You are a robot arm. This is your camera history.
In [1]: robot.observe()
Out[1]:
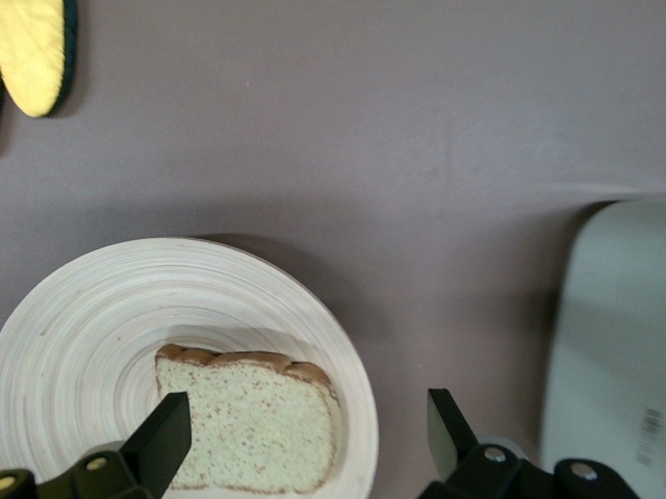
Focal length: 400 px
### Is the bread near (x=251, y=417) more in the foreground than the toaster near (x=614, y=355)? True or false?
False.

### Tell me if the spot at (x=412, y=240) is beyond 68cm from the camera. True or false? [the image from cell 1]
False.

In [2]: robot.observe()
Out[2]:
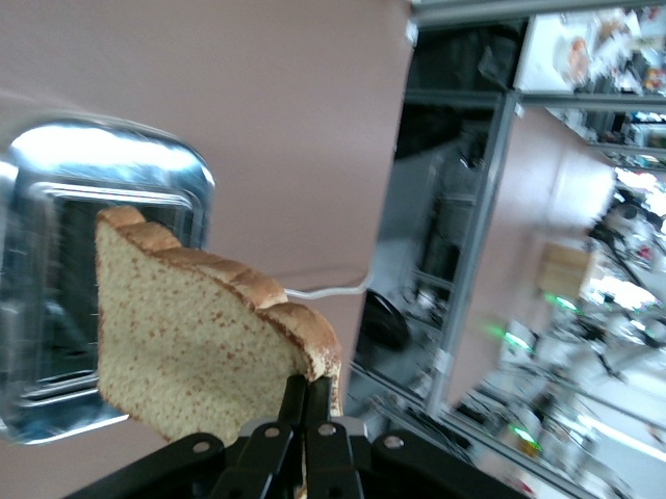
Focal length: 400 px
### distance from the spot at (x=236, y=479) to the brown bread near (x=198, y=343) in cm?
9.3cm.

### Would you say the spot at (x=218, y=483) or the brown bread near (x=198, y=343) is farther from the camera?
The brown bread near (x=198, y=343).

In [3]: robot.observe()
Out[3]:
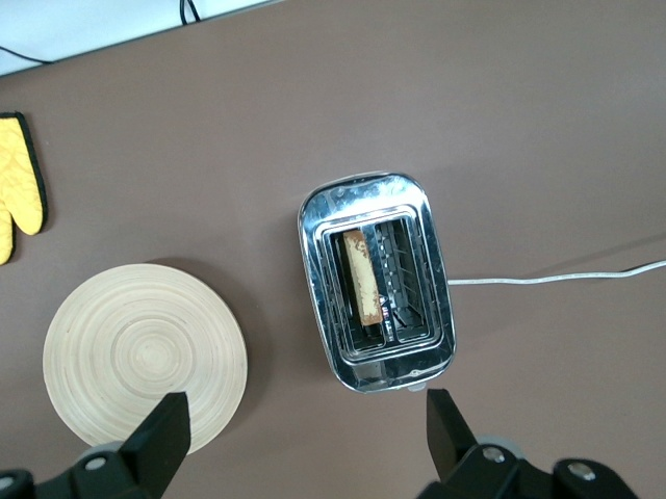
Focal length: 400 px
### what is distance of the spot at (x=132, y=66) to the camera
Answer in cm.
60.9cm.

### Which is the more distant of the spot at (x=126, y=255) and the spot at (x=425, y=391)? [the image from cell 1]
The spot at (x=425, y=391).

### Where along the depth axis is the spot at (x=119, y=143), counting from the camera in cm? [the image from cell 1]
31.0cm.

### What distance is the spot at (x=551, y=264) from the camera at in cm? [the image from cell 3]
64.0cm.

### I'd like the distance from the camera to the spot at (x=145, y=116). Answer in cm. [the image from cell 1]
30.7cm.

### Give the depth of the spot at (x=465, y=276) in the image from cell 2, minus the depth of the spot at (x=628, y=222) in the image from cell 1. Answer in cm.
114.0cm.

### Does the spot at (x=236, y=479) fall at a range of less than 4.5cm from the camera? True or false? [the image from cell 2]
False.

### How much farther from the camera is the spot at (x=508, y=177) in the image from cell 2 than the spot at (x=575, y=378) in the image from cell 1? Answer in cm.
109.5cm.

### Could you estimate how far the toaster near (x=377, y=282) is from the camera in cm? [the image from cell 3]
48.5cm.

